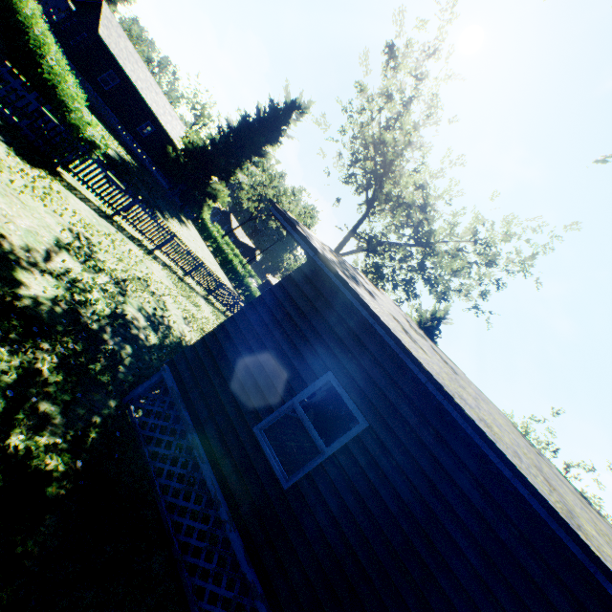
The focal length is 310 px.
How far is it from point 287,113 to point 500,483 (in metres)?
40.8

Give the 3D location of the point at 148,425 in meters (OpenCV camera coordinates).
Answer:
(-2.90, 2.19, 5.63)

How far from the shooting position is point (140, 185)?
79.6 feet

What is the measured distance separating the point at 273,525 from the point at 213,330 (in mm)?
3414

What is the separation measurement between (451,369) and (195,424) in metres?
5.40

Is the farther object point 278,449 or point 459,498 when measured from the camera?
point 278,449

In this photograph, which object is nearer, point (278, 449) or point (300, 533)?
point (300, 533)

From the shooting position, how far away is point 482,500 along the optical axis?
3.98 m

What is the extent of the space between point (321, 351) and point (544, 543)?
3.70m

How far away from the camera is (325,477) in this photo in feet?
14.8

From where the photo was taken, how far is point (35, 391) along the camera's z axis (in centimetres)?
436

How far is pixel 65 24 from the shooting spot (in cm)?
3003

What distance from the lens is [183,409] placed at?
17.6ft

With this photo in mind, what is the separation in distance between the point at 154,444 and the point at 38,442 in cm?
188

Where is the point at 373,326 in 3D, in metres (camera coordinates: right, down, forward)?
(0.89, 0.27, 4.02)

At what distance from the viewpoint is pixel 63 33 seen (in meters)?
29.0

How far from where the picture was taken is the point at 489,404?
747 cm

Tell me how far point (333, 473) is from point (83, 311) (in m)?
6.11

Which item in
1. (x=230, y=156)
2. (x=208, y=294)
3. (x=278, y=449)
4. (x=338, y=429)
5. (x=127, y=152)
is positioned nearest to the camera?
(x=278, y=449)

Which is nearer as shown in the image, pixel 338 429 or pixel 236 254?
pixel 338 429

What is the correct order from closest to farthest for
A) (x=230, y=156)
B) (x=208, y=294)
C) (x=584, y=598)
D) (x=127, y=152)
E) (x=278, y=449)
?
(x=584, y=598), (x=278, y=449), (x=208, y=294), (x=127, y=152), (x=230, y=156)

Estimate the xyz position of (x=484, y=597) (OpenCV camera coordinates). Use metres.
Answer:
(2.10, 3.44, 3.61)

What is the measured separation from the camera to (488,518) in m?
3.89
